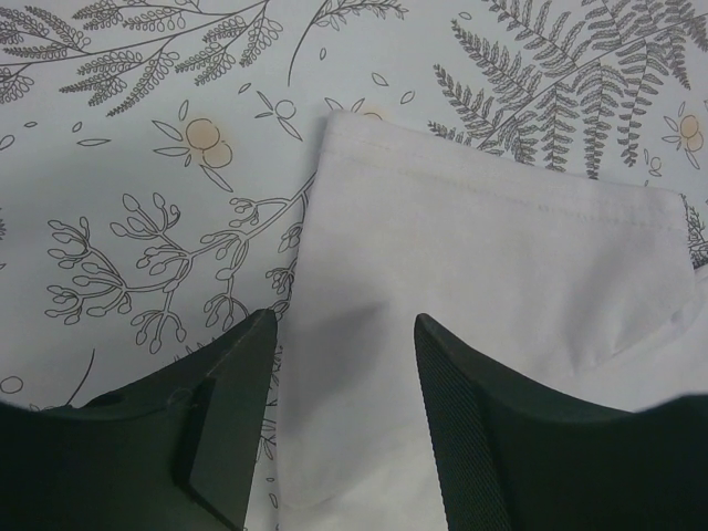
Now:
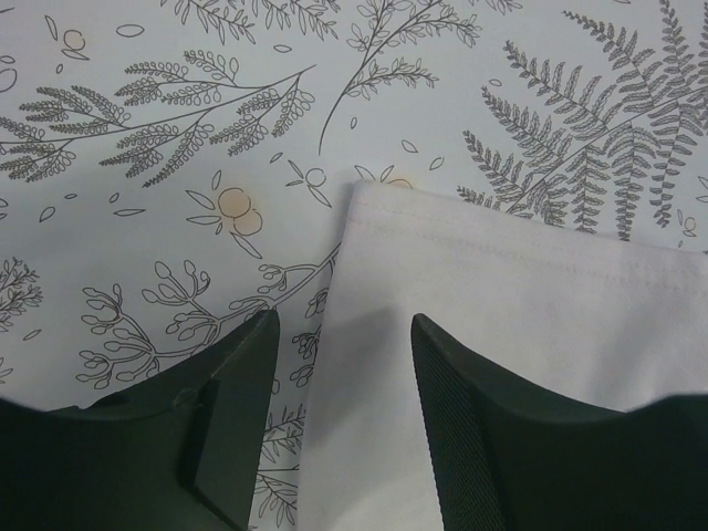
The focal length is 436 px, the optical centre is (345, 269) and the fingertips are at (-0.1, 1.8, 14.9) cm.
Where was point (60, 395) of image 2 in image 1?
[29, 331]
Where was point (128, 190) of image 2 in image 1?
[92, 120]
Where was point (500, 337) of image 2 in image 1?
[475, 275]
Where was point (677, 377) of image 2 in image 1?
[643, 311]
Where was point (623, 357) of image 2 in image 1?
[593, 293]
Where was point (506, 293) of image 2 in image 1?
[480, 230]
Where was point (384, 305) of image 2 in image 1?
[361, 243]
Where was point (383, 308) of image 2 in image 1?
[360, 246]
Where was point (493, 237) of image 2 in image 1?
[468, 174]
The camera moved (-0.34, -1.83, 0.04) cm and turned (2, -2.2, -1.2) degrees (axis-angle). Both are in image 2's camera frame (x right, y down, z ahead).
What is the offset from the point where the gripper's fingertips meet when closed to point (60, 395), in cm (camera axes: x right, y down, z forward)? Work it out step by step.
Match in image 1: (29, 331)
Lens distortion: small
With the camera's turn undone = (29, 331) rotated by (-2, 2.2, 1.2) degrees = (51, 338)
Disparity in y = 338 − 395 = -57 px
Pixels from centre = 338 − 269 = 69 px
Depth = (focal length × move down − pixels from centre × move ahead) / disparity = (436 × (-1.83) − 69 × 0.04) / (-57) = (-797.88 − 2.76) / (-57) = -800.64 / (-57) = 14.0 cm
Right of the camera ≈ -9.3 cm
Down from the camera ≈ 4.1 cm
Offset = (right, down, depth) − fingertips = (-9.3, 4.1, 14.0) − (-0.1, 1.8, 14.9) = (-9.2, 2.3, -0.9) cm
Between the fingers? no
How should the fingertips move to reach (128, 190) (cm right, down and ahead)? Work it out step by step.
Match in image 1: (92, 120)
Lens distortion: small
With the camera's turn undone = (92, 120) rotated by (-2, 2.2, 1.2) degrees = (119, 135)
Disparity in y = 135 − 190 = -55 px
Pixels from centre = 135 − 269 = -134 px
Depth = (focal length × move down − pixels from centre × move ahead) / disparity = (436 × (-1.83) − (-134) × 0.04) / (-55) = (-797.88 − (-5.36)) / (-55) = -792.52 / (-55) = 14.4 cm
Right of the camera = (x − centre x) × depth / focal length = (128 − 345) × 14.4 / 436 = -7.2 cm
Down from the camera = (y − centre y) × depth / focal length = (190 − 269) × 14.4 / 436 = -2.6 cm
Offset = (right, down, depth) − fingertips = (-7.2, -2.6, 14.4) − (-0.1, 1.8, 14.9) = (-7.1, -4.4, -0.5) cm
Between the fingers? no
